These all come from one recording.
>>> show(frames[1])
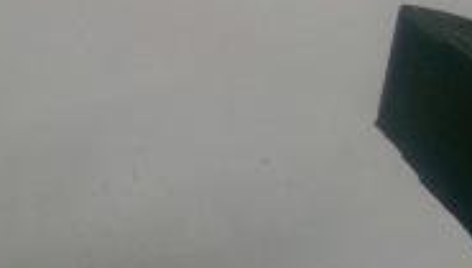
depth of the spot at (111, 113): 7 inches.
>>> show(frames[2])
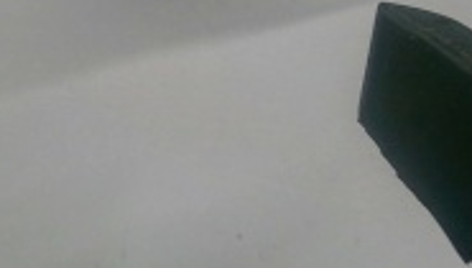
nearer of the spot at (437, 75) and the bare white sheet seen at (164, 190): The spot at (437, 75).
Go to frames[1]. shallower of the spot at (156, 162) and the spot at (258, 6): The spot at (156, 162).
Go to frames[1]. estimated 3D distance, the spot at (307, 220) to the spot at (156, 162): 2 inches.
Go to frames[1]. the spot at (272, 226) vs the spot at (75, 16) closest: The spot at (272, 226).
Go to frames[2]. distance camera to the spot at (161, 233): 8 inches.
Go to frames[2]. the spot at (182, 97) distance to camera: 10 inches.
